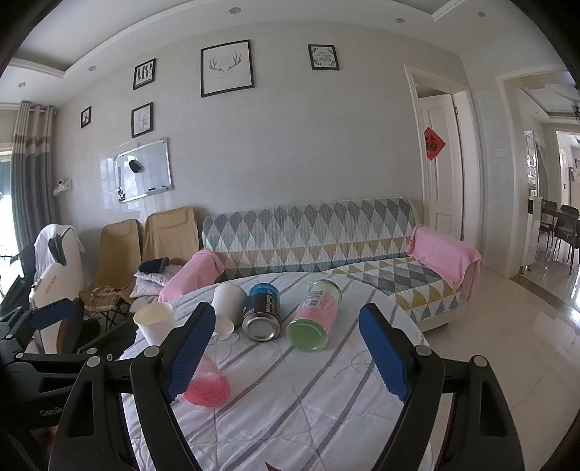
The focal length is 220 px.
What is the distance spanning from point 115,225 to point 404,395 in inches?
86.15

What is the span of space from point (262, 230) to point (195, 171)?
69.4cm

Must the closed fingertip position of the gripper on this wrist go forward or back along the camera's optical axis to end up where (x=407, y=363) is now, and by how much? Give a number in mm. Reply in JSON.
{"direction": "back", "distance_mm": 63}

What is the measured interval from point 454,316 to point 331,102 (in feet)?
5.61

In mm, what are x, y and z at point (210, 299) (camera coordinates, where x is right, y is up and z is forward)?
(-182, -121, 507)

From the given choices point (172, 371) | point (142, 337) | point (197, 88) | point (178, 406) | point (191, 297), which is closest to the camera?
point (172, 371)

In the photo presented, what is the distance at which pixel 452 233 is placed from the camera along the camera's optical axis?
7.055ft

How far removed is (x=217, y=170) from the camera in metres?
1.52

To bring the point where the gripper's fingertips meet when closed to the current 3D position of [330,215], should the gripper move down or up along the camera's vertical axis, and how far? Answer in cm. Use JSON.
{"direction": "up", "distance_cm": 26.0}

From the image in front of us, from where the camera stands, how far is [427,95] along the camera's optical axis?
188.9 cm

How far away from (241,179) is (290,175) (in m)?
0.36

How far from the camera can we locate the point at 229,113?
1409mm

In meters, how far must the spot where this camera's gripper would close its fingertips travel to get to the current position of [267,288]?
0.30

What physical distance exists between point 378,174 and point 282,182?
2.458ft

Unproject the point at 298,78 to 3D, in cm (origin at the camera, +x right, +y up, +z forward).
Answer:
(9.9, 130.5, 134.9)

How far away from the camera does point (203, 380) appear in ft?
0.71

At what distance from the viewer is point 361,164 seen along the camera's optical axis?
1.55 metres

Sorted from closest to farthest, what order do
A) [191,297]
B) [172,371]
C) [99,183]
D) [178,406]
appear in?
[172,371], [178,406], [191,297], [99,183]

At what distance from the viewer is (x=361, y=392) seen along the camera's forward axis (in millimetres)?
224

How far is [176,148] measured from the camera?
1455 mm

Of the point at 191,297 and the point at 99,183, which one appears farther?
the point at 99,183

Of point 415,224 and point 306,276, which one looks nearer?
point 306,276

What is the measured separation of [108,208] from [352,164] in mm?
2146

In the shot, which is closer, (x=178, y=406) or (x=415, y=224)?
(x=178, y=406)

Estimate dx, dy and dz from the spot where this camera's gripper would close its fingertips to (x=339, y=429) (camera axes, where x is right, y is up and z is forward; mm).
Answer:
(56, -160, 48)

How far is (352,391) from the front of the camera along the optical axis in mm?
228

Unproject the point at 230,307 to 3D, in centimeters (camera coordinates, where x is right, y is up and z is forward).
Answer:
(-9.9, -10.6, 38.3)
